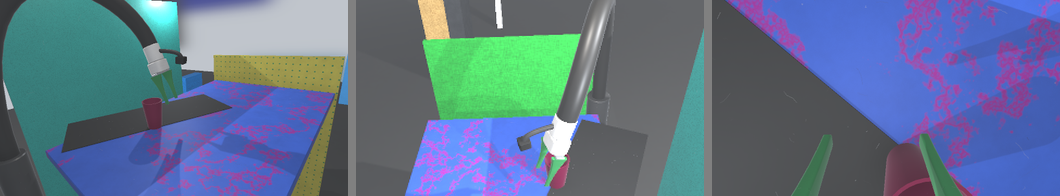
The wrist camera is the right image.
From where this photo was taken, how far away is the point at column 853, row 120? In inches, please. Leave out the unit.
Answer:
9.1
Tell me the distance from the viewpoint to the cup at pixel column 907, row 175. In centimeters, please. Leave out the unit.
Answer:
14.6
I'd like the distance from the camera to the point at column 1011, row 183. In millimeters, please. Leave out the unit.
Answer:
257
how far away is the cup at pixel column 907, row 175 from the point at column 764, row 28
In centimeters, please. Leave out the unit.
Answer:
23.0
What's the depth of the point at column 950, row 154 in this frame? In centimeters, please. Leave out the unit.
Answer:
24.7
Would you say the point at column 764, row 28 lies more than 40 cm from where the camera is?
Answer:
No
